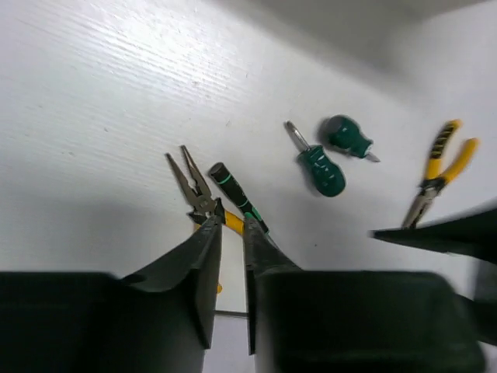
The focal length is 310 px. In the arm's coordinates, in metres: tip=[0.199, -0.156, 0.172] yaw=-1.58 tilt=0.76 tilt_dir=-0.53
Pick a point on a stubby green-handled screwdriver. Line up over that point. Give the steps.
Stubby green-handled screwdriver: at (328, 179)
Spot straight below the gripper: (167, 171)
Error right in the image ≈ 0.164 m
Error up in the image ≈ -0.015 m
Image right, in the arm's axes = (cos(yaw), sin(yaw)) = (cos(-1.58), sin(-1.58)) = (-0.009, -1.000)
Image up, in the arm's axes = (-sin(yaw), cos(yaw)) = (1.000, -0.009)
Move = error right * image right + error up * image up = 0.164 * (-0.009, -1.000) + (-0.015) * (1.000, -0.009) = (-0.016, -0.164) m
Target = tip + move = (0.199, -0.156) + (-0.016, -0.164) = (0.183, -0.320) m
Length of the move = sqrt((-0.016)^2 + (-0.164)^2) = 0.165 m
Lined up to begin with (within 0.02 m)? 0.165 >= 0.02, so no
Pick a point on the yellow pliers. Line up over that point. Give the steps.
Yellow pliers: at (436, 180)
Spot straight below the gripper: (167, 171)
Error right in the image ≈ 0.358 m
Error up in the image ≈ -0.037 m
Image right, in the arm's axes = (cos(yaw), sin(yaw)) = (cos(-1.58), sin(-1.58)) = (-0.009, -1.000)
Image up, in the arm's axes = (-sin(yaw), cos(yaw)) = (1.000, -0.009)
Move = error right * image right + error up * image up = 0.358 * (-0.009, -1.000) + (-0.037) * (1.000, -0.009) = (-0.040, -0.358) m
Target = tip + move = (0.199, -0.156) + (-0.040, -0.358) = (0.159, -0.514) m
Length of the move = sqrt((-0.040)^2 + (-0.358)^2) = 0.360 m
Lined up to begin with (within 0.02 m)? 0.360 >= 0.02, so no
